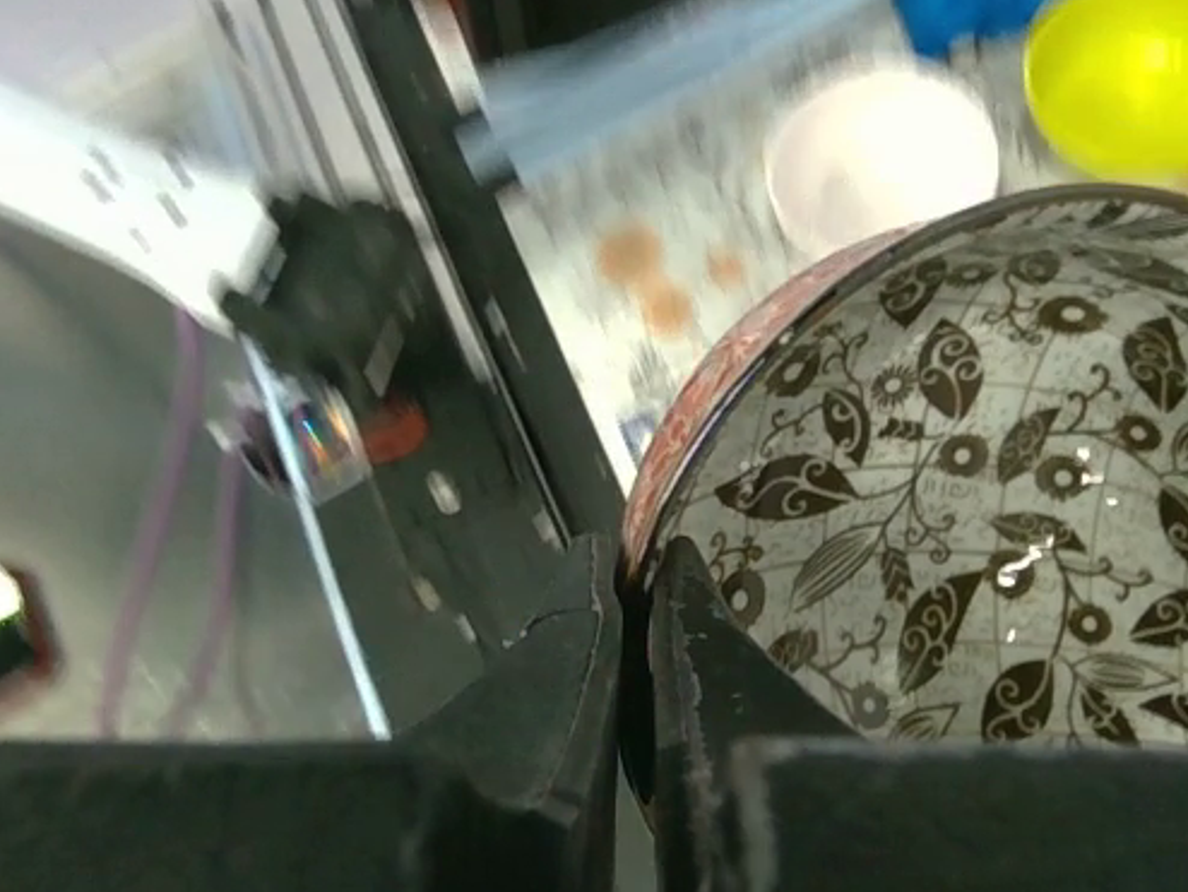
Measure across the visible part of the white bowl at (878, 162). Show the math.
True span ≈ 11.2 cm
Edge pixels: (767, 188), (989, 116)
Apparent span = √((989 - 767)² + (188 - 116)²) = 233 px
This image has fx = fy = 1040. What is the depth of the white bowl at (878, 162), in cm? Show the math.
Distance = focal length × true span / apparent span = 1040 × 11.2 / 233 = 50.0 cm
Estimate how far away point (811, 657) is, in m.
0.182
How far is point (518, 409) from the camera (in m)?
0.571
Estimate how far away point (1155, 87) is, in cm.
52.7
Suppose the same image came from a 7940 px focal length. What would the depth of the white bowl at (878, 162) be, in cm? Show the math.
Distance = focal length × true span / apparent span = 7940 × 11.2 / 233 = 381.7 cm
